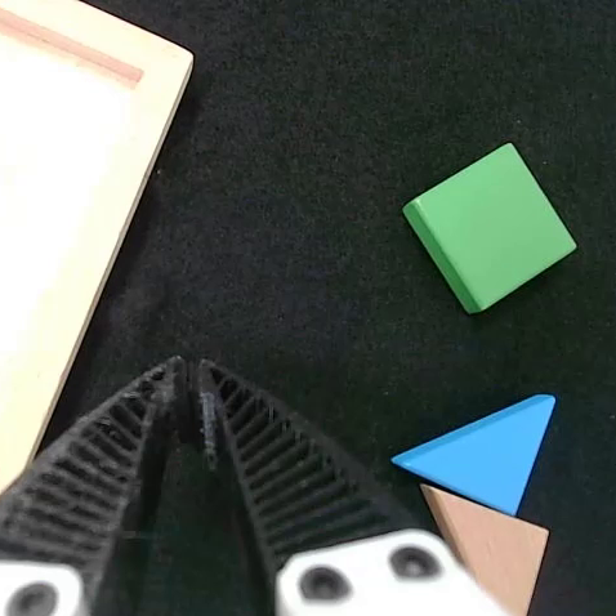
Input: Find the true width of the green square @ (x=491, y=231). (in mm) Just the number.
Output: 36
